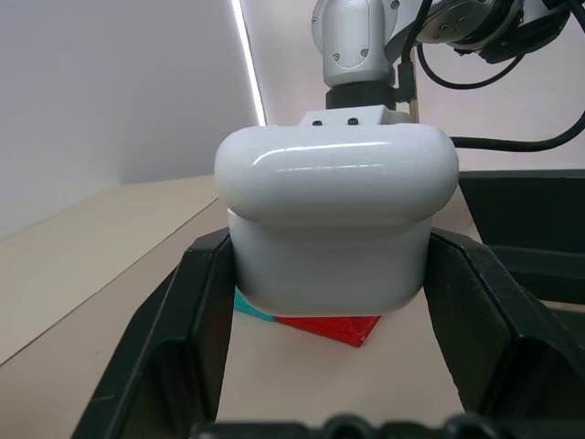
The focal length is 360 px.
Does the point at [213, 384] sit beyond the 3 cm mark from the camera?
yep
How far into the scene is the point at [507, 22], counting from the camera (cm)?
27.1
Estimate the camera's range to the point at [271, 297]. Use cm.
9.1
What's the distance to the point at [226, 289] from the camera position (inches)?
3.4
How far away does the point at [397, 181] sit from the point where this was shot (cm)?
6.9
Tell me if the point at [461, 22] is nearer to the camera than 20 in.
yep
